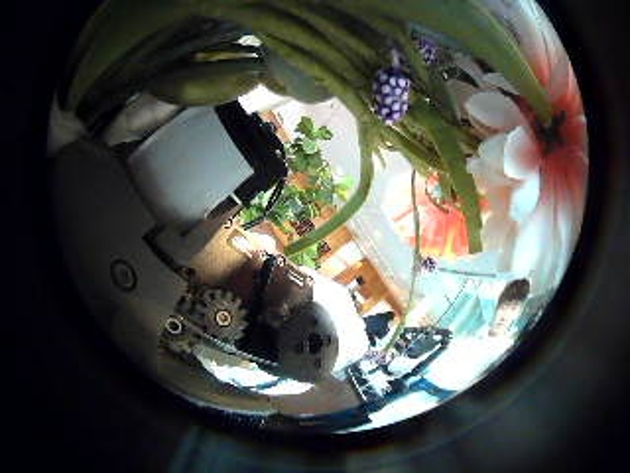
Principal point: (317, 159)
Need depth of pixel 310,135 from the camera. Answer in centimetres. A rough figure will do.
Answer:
It's 170 cm away.
